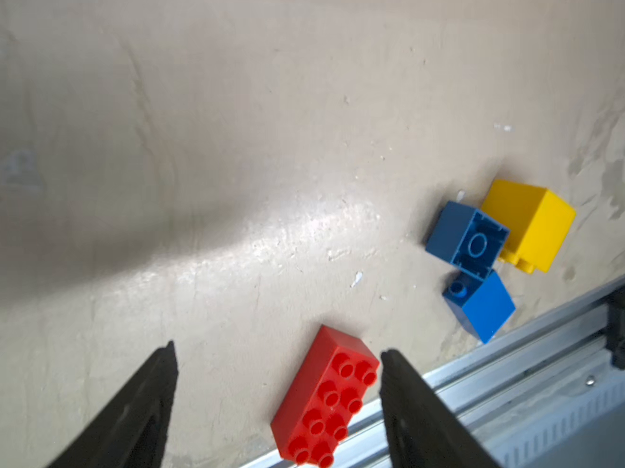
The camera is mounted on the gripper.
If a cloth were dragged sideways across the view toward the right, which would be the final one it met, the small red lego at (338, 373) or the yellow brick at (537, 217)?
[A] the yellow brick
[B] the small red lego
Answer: [A]
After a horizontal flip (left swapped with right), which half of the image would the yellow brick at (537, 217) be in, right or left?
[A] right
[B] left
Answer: [B]
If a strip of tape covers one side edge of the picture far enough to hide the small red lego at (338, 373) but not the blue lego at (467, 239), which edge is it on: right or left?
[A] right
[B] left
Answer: [B]
